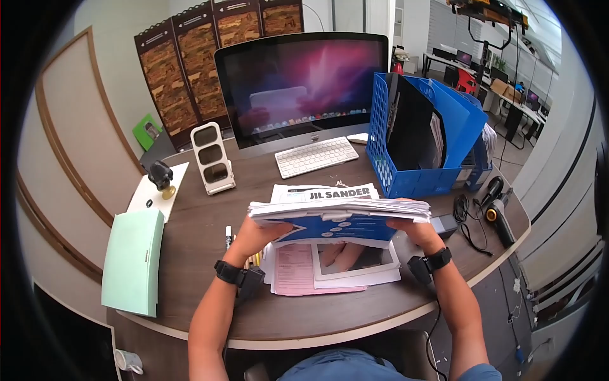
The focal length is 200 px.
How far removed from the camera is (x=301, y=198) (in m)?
0.548

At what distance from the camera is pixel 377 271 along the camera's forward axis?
0.405 meters

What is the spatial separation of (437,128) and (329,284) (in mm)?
447

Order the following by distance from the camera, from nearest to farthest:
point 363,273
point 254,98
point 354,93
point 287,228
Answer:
point 287,228
point 363,273
point 354,93
point 254,98

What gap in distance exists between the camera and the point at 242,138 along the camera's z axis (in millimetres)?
886

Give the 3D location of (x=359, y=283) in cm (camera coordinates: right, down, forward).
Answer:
(10.3, 20.4, 38.7)

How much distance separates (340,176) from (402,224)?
0.331m

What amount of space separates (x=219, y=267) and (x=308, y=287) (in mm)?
192

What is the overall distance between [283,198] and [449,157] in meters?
0.502

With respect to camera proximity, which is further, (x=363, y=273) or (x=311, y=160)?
(x=311, y=160)

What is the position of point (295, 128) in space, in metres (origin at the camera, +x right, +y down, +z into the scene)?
(-0.078, -0.294, 0.887)

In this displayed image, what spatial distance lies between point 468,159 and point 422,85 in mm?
313

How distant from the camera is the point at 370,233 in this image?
1.393 feet

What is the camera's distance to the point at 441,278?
305mm

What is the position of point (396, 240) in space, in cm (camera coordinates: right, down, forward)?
(21.4, 12.7, 45.6)

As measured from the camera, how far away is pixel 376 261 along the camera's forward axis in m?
0.424

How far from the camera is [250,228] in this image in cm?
33.5

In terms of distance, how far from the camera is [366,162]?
2.221 ft

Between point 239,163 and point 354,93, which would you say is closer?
point 354,93

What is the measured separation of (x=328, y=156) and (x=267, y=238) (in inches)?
16.36

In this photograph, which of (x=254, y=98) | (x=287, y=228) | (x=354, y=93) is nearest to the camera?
(x=287, y=228)

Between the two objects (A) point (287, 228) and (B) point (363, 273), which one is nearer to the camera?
(A) point (287, 228)

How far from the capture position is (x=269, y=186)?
1.964 ft
